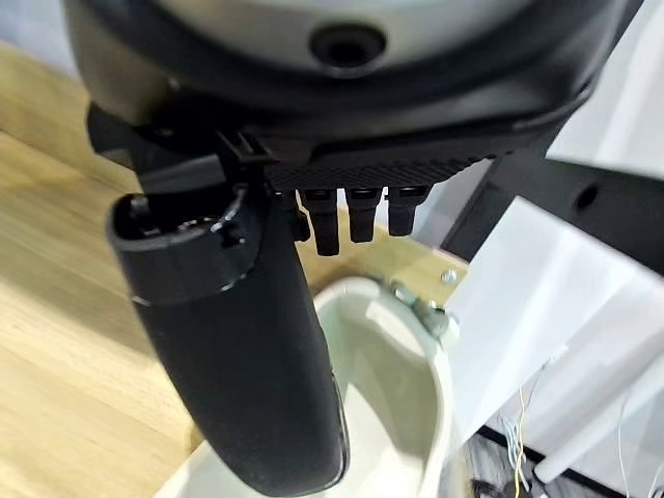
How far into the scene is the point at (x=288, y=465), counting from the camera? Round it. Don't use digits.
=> nine centimetres
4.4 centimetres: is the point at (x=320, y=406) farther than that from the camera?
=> yes
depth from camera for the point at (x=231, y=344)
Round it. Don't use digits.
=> six centimetres
